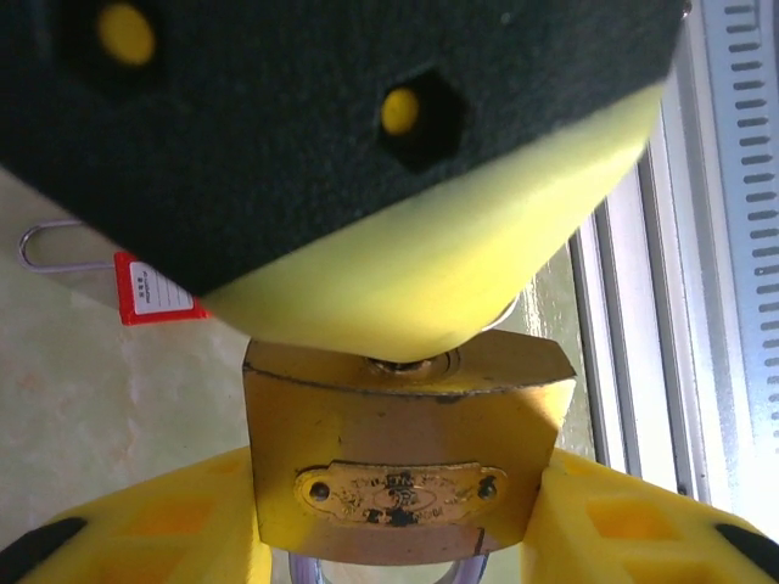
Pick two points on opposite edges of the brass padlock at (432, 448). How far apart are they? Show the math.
True size ≈ 4.6 cm
Edge pixels: (252, 456), (554, 443)
Size in the image = √((554 - 252)² + (456 - 443)²) = 302 px
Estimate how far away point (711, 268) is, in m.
0.28
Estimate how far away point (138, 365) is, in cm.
26.7
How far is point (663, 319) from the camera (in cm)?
28.3
